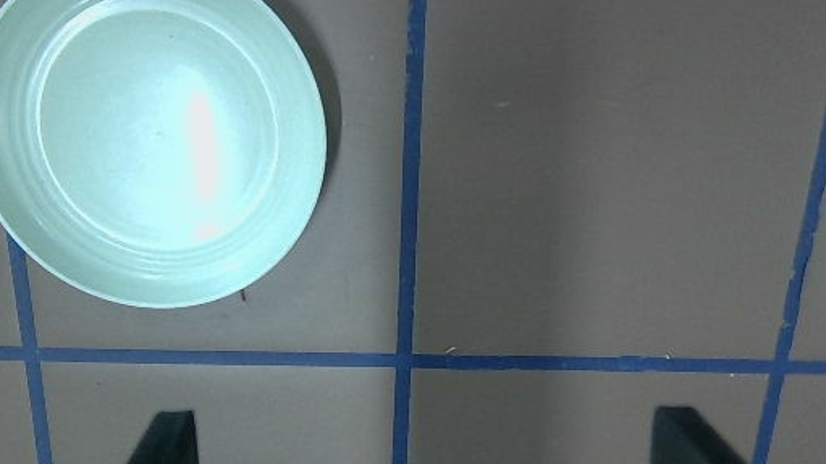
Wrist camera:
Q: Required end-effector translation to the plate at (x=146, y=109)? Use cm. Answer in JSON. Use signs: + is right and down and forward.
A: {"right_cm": -14.3, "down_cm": -5.6, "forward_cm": 28.0}
